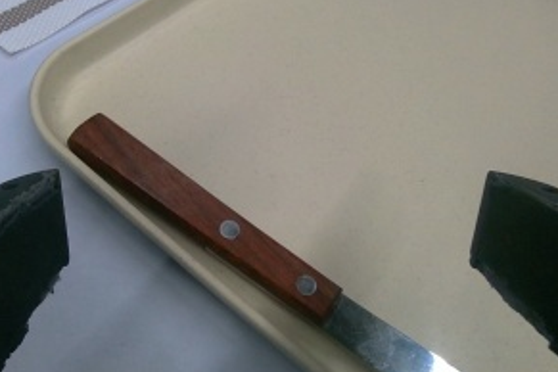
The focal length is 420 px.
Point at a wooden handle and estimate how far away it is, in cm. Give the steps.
Location: (125, 162)
Opposite edges: (78, 128), (329, 311)
Span in pixels = sqrt((329 - 78)^2 + (311 - 128)^2) = 311 px
True span ≈ 9.8 cm
Depth = focal length * true span / span in pixels = 420 * 9.8 / 311 = 13.2 cm
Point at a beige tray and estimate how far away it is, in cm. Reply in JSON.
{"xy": [399, 60], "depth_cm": 19.6}
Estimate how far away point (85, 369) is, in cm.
11.3
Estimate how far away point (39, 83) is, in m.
0.146
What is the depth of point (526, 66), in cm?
20.8
